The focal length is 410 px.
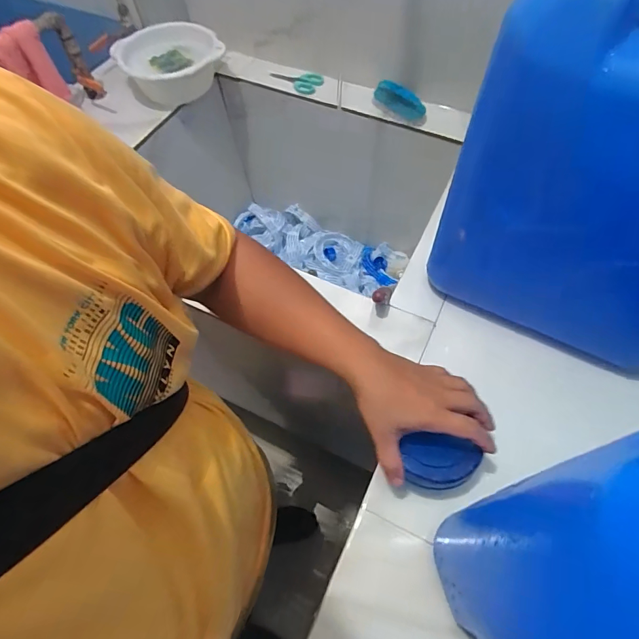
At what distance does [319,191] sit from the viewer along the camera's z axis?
118.0 centimetres

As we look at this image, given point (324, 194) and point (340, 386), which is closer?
point (340, 386)

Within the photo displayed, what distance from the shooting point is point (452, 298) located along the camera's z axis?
60.6 centimetres

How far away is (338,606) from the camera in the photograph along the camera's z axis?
17.12 inches

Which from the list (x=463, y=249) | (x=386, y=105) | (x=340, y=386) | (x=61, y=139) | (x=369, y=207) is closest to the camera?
(x=61, y=139)

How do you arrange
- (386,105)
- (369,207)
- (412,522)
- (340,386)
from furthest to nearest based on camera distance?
1. (369,207)
2. (386,105)
3. (340,386)
4. (412,522)

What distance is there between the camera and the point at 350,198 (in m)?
1.172

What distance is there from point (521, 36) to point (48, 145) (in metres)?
0.360

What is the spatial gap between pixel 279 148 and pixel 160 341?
0.934 meters

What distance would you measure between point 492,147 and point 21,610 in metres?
0.503

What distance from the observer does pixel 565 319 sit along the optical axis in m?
0.527

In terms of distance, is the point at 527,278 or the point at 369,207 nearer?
the point at 527,278

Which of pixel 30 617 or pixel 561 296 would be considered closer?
pixel 30 617

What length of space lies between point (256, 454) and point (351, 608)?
18.9 cm

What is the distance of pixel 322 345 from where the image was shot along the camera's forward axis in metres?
0.431

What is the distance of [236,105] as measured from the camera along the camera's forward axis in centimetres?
100.6

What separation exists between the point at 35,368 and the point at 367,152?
0.979 m

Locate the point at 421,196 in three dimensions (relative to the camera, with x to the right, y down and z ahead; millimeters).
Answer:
(271, -325, 1083)

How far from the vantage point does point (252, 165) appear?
115.5cm

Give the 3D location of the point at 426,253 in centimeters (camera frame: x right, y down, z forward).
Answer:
(16.1, -10.0, 61.4)

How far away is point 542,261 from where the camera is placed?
0.474 metres

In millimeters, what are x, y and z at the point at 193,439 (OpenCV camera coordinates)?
(-112, 106, 362)

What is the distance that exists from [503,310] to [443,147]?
0.536 metres
